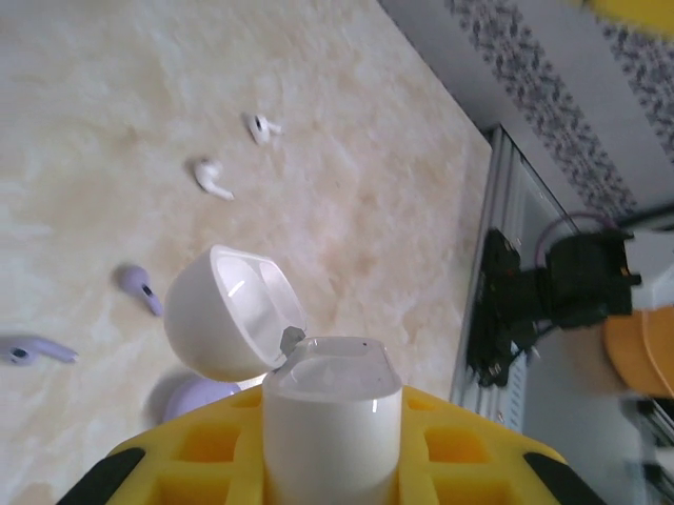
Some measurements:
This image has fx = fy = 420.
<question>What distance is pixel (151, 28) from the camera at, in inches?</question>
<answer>12 inches</answer>
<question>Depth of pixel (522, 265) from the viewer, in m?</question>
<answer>0.59 metres</answer>
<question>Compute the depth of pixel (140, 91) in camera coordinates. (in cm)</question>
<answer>28 centimetres</answer>
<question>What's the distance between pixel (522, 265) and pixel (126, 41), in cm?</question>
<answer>54 centimetres</answer>
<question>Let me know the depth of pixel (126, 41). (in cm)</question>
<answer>28 centimetres</answer>
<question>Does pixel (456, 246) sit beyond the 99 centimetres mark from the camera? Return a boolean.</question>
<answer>False</answer>
